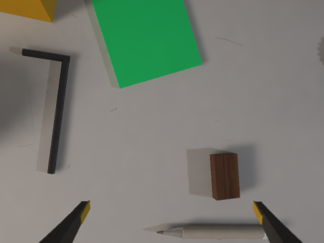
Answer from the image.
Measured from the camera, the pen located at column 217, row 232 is 231 millimetres away.
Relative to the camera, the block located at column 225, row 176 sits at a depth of 232 millimetres.
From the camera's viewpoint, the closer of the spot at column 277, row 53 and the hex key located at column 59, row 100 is the hex key located at column 59, row 100.
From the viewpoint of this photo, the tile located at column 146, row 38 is 231 millimetres away.
